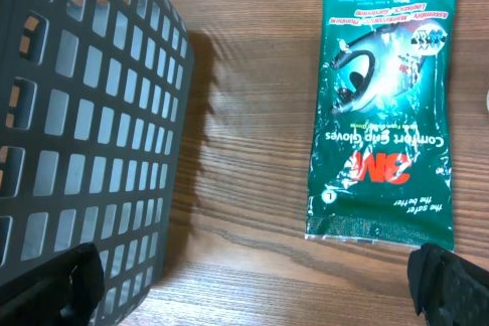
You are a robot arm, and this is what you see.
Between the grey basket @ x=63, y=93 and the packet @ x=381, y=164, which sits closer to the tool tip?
The grey basket is the closer one.
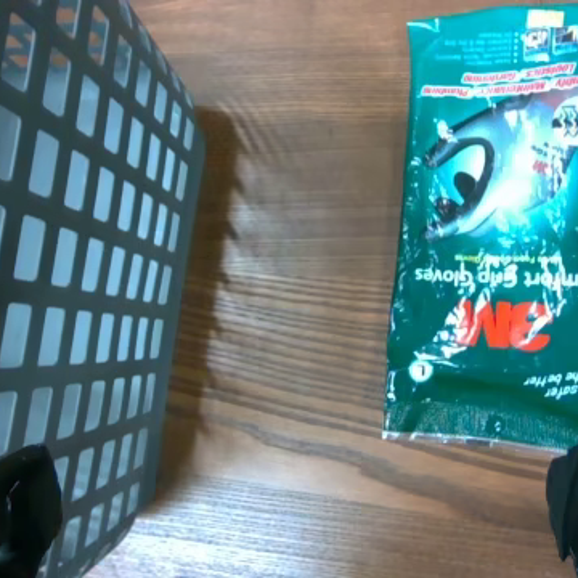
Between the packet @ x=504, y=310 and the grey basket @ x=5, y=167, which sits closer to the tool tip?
The grey basket is the closer one.
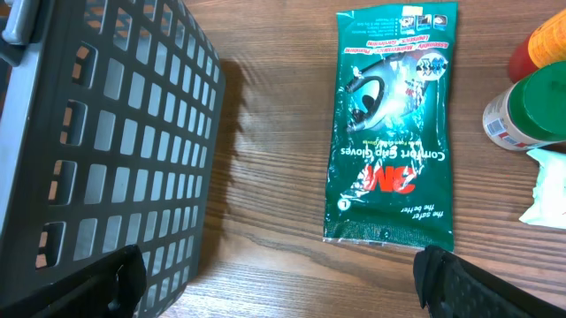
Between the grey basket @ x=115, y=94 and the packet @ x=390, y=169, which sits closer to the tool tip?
The grey basket is the closer one.
